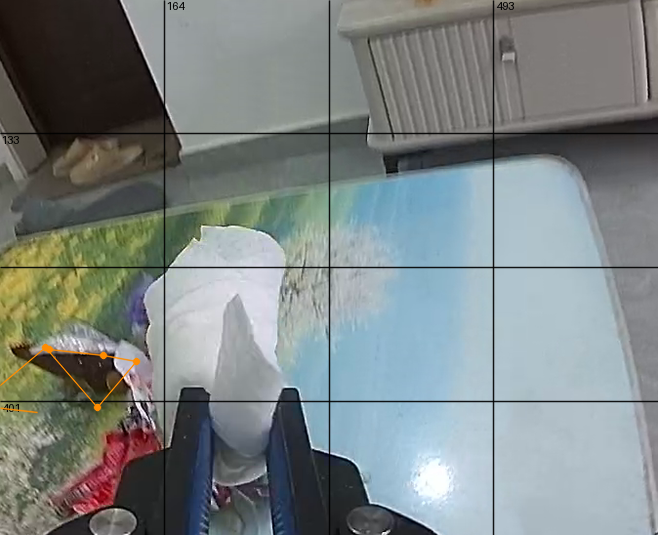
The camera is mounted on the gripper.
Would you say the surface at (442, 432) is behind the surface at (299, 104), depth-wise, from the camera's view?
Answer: No.
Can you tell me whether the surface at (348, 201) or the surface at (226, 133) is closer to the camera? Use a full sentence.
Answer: Out of the surface at (348, 201) and the surface at (226, 133), closest to the camera is the surface at (348, 201).
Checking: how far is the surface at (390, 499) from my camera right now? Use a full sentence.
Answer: Seen from the camera, the surface at (390, 499) lies at a depth of 257 millimetres.
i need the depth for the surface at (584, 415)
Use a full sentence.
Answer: The range from the camera to the surface at (584, 415) is 263 millimetres.
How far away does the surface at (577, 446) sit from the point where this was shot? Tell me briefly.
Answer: The depth of the surface at (577, 446) is 251 millimetres.
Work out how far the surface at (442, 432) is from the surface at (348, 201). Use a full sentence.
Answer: The Euclidean distance from the surface at (442, 432) to the surface at (348, 201) measures 235 millimetres.
